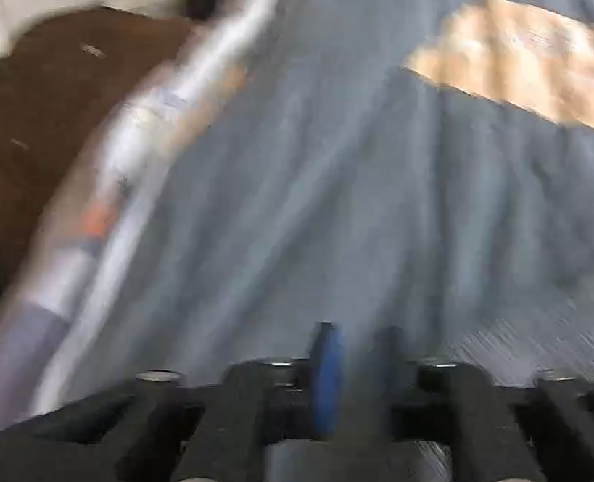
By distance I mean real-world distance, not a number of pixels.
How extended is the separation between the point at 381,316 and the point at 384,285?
2.0cm

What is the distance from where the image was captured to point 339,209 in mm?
323

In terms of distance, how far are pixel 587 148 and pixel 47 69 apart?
697 mm

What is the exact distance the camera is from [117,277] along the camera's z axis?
0.330 m

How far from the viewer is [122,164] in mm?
454

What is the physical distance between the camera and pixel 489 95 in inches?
14.99

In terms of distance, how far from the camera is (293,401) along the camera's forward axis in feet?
0.316

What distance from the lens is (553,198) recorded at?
0.940 ft

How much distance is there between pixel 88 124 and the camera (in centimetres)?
60.6

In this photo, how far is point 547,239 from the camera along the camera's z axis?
0.266m

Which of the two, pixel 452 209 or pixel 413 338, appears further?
pixel 452 209

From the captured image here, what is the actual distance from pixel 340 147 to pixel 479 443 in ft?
1.018

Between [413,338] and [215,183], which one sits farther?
[215,183]

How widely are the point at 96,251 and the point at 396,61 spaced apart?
0.287 metres

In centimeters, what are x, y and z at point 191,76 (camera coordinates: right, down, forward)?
(-12.3, -18.4, 59.0)

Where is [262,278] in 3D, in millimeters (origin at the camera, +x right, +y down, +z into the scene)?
(-19, 20, 295)

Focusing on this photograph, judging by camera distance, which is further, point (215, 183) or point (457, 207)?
point (215, 183)

